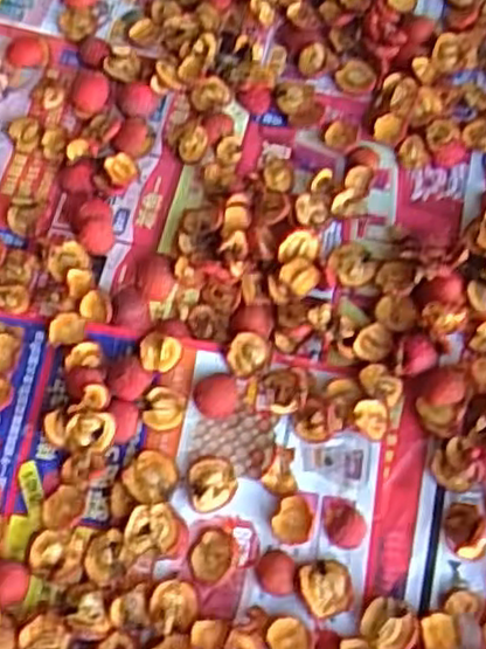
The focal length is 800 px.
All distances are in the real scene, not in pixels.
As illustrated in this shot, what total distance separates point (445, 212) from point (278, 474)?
16.6cm

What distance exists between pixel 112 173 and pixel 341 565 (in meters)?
0.226

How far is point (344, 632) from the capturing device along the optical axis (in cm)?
36.7

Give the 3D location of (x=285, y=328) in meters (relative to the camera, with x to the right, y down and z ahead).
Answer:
(0.021, 0.001, 0.398)

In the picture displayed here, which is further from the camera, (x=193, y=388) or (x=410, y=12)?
(x=410, y=12)

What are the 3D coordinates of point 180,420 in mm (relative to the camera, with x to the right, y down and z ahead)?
(-30, 45, 393)

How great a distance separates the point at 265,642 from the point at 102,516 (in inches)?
3.64

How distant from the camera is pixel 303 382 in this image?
1.268 feet

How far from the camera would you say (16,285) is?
0.408 meters

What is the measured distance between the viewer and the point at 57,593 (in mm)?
375

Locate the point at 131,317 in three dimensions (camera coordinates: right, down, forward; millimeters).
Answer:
(-55, -4, 400)

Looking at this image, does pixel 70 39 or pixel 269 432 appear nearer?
pixel 269 432

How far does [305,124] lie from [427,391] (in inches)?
6.25

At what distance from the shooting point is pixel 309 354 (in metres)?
0.401

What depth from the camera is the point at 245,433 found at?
0.393 m

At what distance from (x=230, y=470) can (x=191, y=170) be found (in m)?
0.159

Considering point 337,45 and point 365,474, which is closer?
point 365,474

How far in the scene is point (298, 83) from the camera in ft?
1.443

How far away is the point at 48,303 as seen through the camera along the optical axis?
0.403 metres

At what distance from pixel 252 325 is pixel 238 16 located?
7.31 inches

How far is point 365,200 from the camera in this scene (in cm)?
42.1
